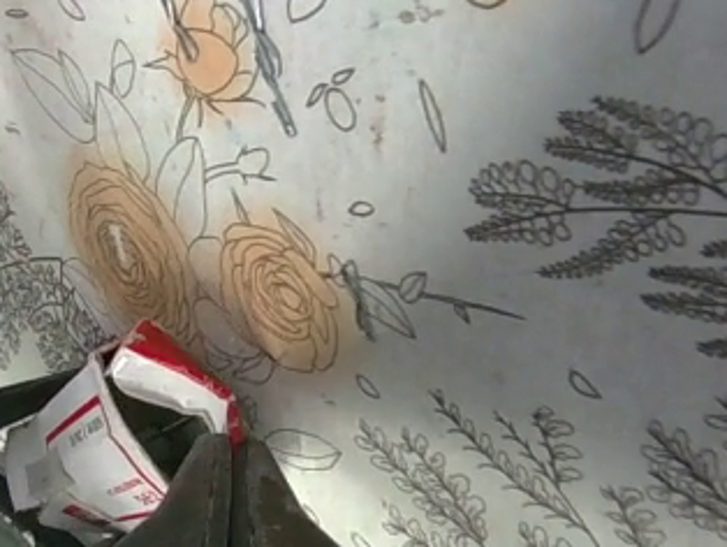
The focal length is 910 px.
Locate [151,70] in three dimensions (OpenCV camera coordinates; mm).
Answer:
(-33, -31, 140)

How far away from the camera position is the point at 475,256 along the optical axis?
0.369 feet

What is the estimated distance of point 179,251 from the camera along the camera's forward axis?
15.7cm

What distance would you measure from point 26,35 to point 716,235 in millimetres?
124

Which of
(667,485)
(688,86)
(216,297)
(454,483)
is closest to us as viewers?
(688,86)

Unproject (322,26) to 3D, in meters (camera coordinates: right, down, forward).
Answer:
(-0.005, -0.030, 0.113)

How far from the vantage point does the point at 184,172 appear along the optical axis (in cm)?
14.6

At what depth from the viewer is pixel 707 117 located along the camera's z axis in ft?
0.286

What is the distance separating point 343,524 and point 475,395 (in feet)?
0.163

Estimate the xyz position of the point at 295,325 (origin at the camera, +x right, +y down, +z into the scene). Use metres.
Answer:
(-0.011, 0.008, 0.143)

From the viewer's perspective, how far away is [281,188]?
0.431ft

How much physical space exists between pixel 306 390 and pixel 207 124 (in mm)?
46

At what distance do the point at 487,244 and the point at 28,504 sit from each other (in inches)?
5.25

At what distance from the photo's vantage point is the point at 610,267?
0.101m

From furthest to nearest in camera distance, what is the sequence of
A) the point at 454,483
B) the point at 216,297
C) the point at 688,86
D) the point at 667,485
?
the point at 216,297 → the point at 454,483 → the point at 667,485 → the point at 688,86

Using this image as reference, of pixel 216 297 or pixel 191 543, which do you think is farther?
pixel 216 297

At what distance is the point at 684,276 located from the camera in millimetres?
95

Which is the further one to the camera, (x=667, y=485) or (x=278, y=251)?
(x=278, y=251)

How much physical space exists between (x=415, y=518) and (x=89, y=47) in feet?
0.307

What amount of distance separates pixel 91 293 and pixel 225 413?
0.174ft

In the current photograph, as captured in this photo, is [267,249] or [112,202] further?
[112,202]

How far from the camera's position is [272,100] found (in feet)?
0.410

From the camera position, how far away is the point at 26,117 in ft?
0.569
